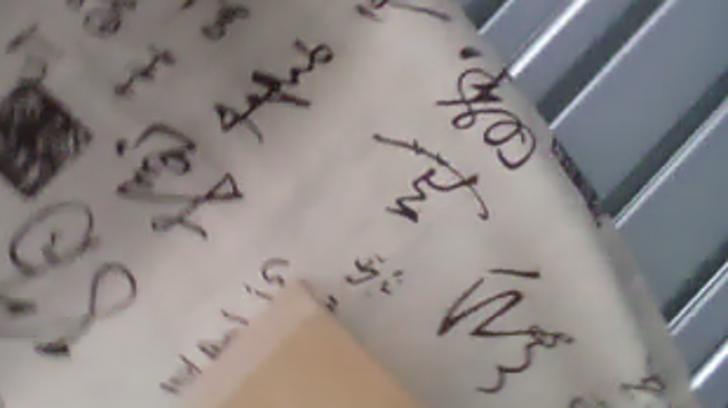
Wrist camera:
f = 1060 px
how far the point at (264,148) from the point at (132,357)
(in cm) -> 8.0cm
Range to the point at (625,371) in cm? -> Approximately 35.7cm.
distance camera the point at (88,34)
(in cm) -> Approximately 33.4cm.
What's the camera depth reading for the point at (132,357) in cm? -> It's about 34.3cm away.
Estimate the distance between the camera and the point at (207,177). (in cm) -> Depth: 34.4cm.
